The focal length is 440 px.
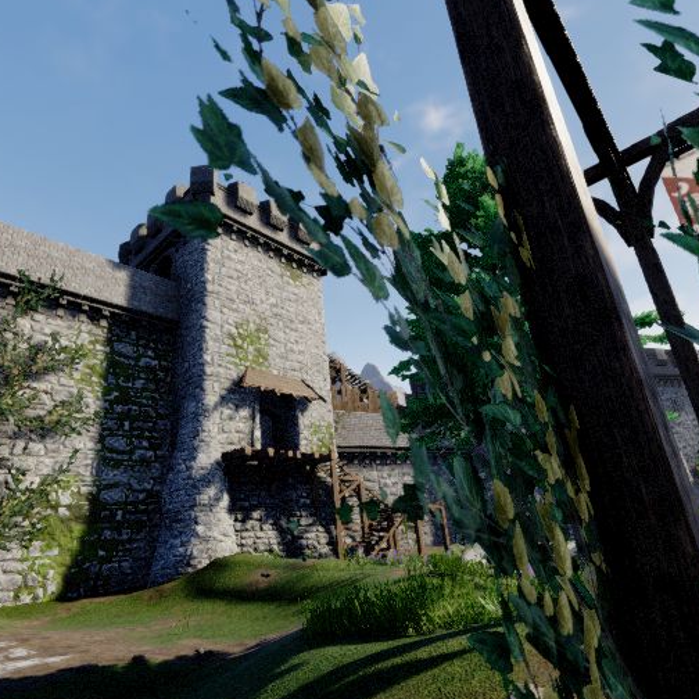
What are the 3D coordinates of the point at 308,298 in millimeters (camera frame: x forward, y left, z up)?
(31317, 2946, 3508)

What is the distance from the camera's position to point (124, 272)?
24018 mm

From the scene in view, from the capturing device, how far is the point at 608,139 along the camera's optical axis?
270 inches

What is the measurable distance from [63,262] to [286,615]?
1952 centimetres

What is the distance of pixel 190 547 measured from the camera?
62.6ft

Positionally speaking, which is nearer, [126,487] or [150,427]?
[126,487]

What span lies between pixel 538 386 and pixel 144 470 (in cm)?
2402

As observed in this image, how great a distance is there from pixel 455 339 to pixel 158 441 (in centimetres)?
2479

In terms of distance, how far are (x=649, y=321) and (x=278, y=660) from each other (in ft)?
28.0

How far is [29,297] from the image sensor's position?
20.2 m

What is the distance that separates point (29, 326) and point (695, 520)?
2462cm

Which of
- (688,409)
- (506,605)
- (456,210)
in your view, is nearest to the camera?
(506,605)

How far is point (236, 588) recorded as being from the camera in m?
16.1

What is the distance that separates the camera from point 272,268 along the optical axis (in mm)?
29494

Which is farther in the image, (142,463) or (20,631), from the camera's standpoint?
(142,463)

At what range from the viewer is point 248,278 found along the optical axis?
1084 inches

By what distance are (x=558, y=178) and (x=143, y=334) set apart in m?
25.5

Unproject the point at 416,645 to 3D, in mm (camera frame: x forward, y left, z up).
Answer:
(4296, -655, -2925)

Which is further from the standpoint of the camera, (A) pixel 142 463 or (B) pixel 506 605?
(A) pixel 142 463

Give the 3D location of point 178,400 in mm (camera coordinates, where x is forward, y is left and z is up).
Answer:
(23773, 9366, -2791)

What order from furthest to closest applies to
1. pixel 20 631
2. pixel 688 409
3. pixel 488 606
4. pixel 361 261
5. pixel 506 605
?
pixel 688 409 → pixel 20 631 → pixel 488 606 → pixel 506 605 → pixel 361 261

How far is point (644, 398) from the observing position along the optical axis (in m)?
1.25

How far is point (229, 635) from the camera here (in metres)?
11.2
